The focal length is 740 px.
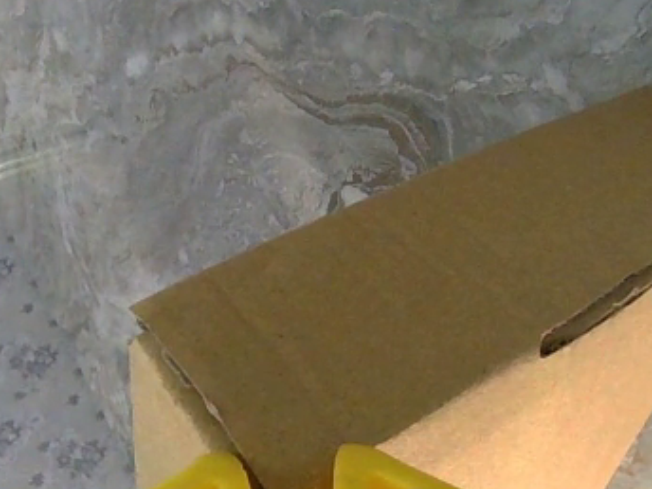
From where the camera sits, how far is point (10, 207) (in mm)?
755

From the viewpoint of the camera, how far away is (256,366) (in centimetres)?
9.9

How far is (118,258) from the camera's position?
1.740 ft

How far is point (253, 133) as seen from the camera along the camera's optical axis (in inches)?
12.88

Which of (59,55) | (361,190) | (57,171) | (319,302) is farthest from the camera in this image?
(57,171)

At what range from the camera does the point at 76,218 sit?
57.8 cm

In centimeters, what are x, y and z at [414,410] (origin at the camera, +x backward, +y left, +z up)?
(-9.7, -1.1, -2.1)

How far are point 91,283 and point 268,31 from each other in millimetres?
379

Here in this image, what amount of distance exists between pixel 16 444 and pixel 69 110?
390mm

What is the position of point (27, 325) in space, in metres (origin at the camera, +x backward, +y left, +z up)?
(-0.792, 0.325, -0.087)

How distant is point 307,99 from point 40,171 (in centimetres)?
40.6

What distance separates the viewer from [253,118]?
0.323 metres

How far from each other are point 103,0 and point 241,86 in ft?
0.443

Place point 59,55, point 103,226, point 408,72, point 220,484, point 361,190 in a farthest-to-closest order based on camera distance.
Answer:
point 103,226, point 59,55, point 361,190, point 408,72, point 220,484

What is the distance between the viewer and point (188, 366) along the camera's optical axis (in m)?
0.097

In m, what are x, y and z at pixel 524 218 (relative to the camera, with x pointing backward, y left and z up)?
(-0.129, -0.034, 0.005)

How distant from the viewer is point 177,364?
0.320 feet

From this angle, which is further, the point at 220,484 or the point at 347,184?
the point at 347,184

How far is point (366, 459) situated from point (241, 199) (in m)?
0.276

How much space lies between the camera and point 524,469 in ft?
0.470

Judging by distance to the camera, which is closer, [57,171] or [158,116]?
[158,116]

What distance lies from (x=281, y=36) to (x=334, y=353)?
0.208 meters
